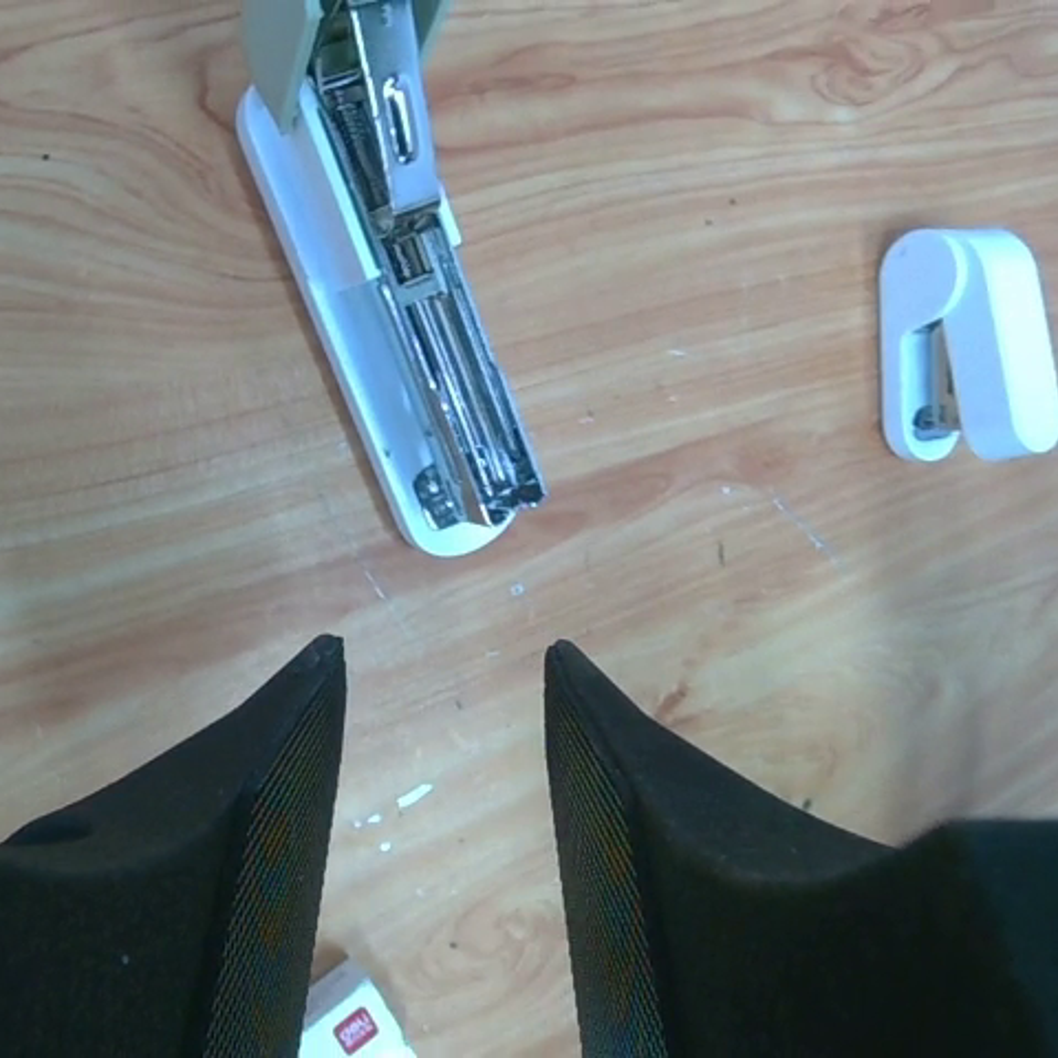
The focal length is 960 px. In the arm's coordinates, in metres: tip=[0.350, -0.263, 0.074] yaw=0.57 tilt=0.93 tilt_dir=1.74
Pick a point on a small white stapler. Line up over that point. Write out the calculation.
Small white stapler: pixel (968, 369)
Going straight down, the gripper lands at: (307, 610)
Offset right in the picture ≈ 0.178 m
Offset up in the picture ≈ 0.061 m
Picture right, in the arm's axes = (cos(yaw), sin(yaw)) = (cos(0.57), sin(0.57)) = (0.842, 0.540)
Picture up, in the arm's axes = (-sin(yaw), cos(yaw)) = (-0.540, 0.842)
Move = offset right × picture right + offset up × picture up = 0.178 × (0.842, 0.540) + 0.061 × (-0.540, 0.842) = (0.117, 0.147) m
Target = tip + move = (0.350, -0.263) + (0.117, 0.147) = (0.467, -0.116) m
Length of the move = √(0.117² + 0.147²) = 0.188 m
Already lined up (within 0.02 m)? 0.188 ≥ 0.02, so no
